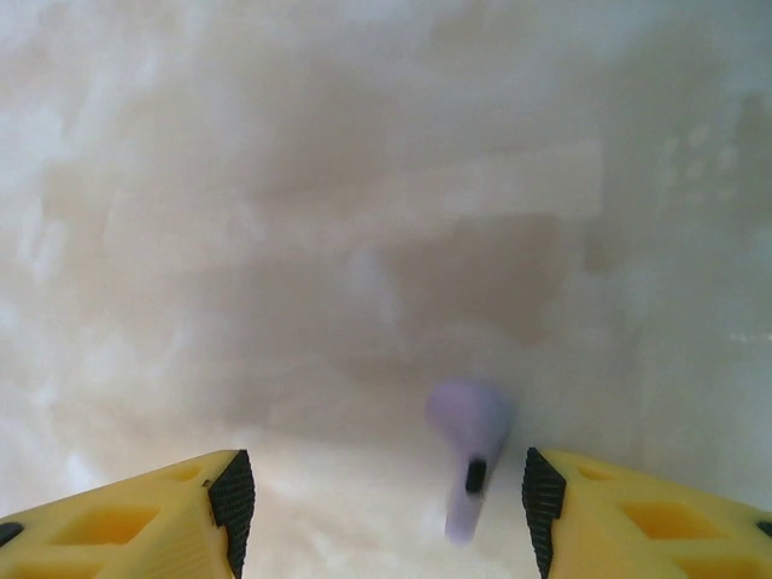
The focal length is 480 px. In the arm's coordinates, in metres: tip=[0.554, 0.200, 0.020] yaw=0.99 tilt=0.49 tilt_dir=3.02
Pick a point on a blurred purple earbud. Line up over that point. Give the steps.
Blurred purple earbud: at (469, 440)
Going straight down, the gripper lands at: (396, 461)
Offset right in the image ≈ 0.014 m
Offset up in the image ≈ 0.006 m
Image right, in the arm's axes = (cos(yaw), sin(yaw)) = (cos(0.99), sin(0.99)) = (0.549, 0.836)
Image up, in the arm's axes = (-sin(yaw), cos(yaw)) = (-0.836, 0.549)
Move = offset right * image right + offset up * image up = 0.014 * (0.549, 0.836) + 0.006 * (-0.836, 0.549) = (0.003, 0.015) m
Target = tip + move = (0.554, 0.200) + (0.003, 0.015) = (0.557, 0.215) m
Length of the move = sqrt(0.003^2 + 0.015^2) = 0.015 m
Lined up before the move (within 0.02 m)? 0.015 < 0.02, so yes
